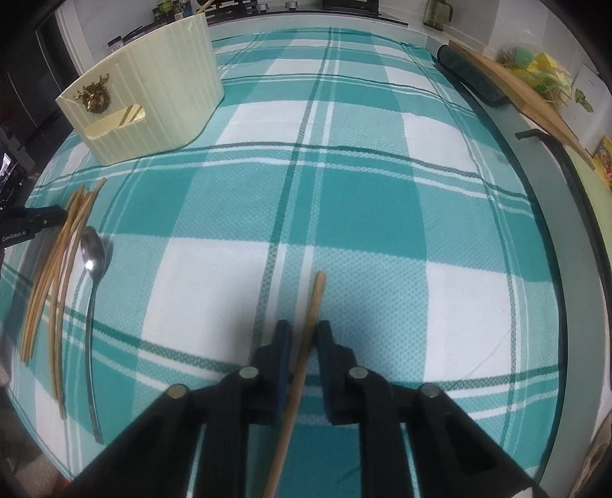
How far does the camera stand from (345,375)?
0.075 m

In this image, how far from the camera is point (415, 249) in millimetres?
140

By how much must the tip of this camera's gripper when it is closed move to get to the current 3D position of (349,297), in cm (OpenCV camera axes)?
(2.6, -1.8, 0.1)

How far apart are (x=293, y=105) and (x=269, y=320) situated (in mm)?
213

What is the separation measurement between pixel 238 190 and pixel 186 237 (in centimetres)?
5.1

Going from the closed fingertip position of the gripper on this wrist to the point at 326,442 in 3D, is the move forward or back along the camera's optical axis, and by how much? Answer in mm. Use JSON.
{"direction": "back", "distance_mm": 29}

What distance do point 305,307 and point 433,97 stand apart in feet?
1.076

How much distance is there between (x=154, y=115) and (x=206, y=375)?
211mm

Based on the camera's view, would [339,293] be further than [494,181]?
No

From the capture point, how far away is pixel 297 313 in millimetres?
128

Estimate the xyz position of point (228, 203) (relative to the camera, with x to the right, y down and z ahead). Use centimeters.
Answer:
(-5.2, -4.4, 15.9)

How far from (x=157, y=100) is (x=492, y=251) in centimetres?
29.7

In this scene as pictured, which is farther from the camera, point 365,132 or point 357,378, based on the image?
point 365,132

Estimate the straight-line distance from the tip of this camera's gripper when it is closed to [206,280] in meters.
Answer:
0.066

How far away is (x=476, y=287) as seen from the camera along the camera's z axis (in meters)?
0.127

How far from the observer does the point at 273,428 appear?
0.104 m

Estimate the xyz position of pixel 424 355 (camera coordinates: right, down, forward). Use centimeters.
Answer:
(7.1, 5.2, 11.5)

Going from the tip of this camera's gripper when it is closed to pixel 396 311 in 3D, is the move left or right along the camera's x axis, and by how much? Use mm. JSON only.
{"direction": "right", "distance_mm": 53}

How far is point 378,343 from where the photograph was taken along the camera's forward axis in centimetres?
12.0

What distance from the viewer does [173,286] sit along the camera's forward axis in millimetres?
136

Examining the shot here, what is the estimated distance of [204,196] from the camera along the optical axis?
0.163 m

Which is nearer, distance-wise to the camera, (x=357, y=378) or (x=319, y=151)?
(x=357, y=378)

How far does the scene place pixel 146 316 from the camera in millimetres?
129

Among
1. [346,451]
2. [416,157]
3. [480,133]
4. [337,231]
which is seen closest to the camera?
[346,451]

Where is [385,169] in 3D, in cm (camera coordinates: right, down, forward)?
(6.6, -7.5, 16.7)

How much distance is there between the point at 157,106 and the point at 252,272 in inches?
6.65

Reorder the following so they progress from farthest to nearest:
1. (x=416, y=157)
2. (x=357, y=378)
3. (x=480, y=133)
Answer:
(x=480, y=133), (x=416, y=157), (x=357, y=378)
